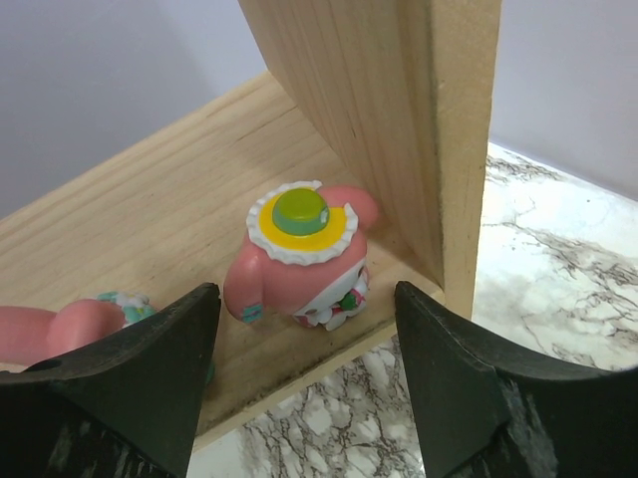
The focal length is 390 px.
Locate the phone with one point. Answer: Not in the image.
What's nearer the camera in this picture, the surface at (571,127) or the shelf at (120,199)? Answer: shelf at (120,199)
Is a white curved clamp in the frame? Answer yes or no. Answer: No.
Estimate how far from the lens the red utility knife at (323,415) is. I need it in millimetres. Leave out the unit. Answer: Not visible.
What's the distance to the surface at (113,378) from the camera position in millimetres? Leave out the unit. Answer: 73
